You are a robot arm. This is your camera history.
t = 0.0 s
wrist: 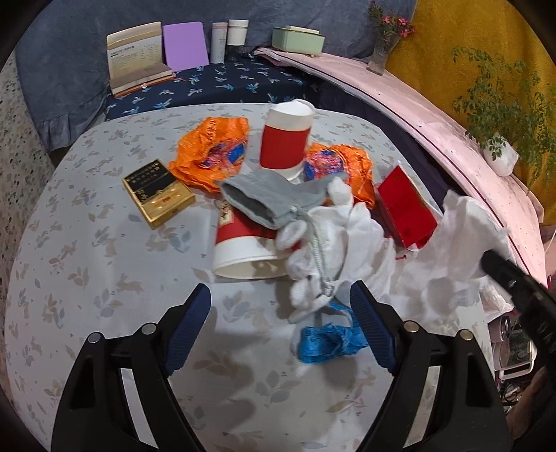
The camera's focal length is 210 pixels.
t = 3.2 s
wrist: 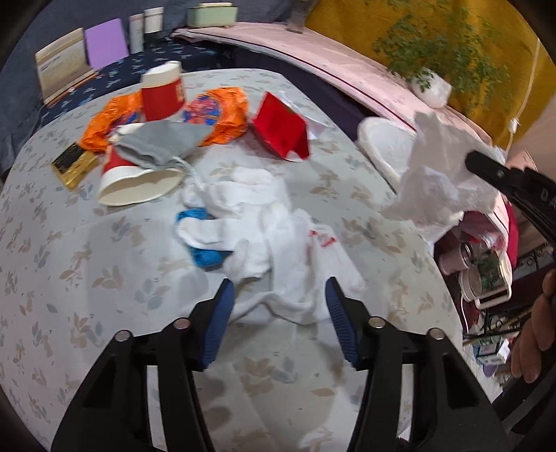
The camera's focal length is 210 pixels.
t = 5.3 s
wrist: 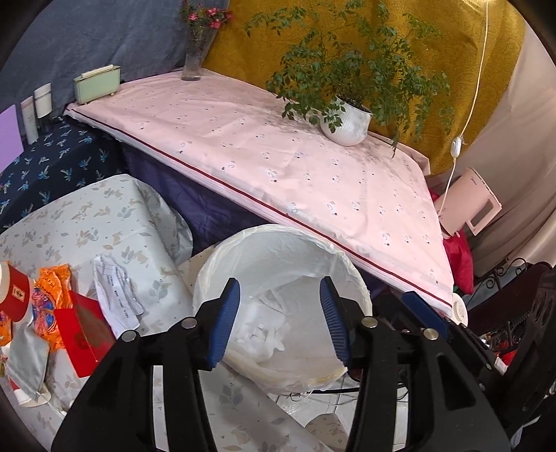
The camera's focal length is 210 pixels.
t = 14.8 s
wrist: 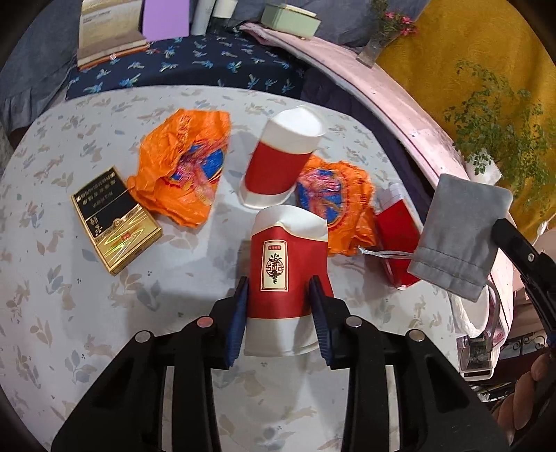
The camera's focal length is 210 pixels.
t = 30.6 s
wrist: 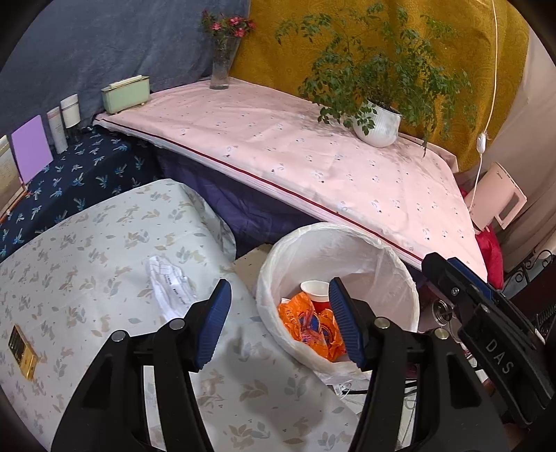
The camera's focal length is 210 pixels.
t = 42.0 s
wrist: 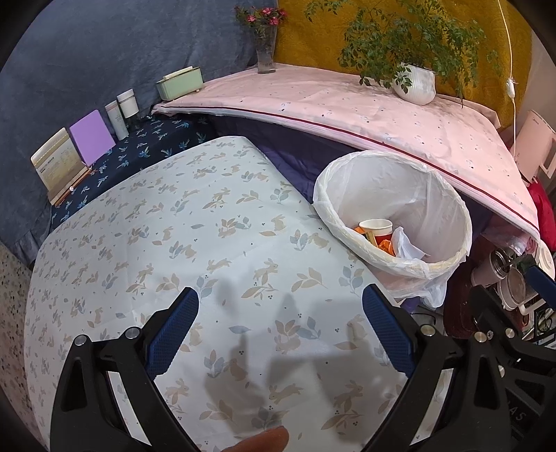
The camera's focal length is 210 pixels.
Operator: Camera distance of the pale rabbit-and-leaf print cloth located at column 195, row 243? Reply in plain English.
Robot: That's 263 mm.
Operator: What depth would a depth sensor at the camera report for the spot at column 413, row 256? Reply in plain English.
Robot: The depth is 296 mm.
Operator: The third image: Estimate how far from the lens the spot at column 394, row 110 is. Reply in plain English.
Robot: Around 448 mm.
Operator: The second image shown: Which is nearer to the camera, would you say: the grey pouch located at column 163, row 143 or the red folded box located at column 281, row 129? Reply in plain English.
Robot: The grey pouch is in front.
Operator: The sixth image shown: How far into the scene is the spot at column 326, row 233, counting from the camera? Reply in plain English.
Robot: That's 251 mm.
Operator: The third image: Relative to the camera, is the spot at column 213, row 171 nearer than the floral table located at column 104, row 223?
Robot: No.
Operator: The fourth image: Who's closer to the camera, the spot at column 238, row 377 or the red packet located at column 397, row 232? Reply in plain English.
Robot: The spot at column 238, row 377 is closer.
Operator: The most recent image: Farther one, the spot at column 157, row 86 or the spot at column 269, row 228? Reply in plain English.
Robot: The spot at column 157, row 86 is further.
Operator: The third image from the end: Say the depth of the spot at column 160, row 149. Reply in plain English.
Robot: Roughly 172 mm from the viewpoint.
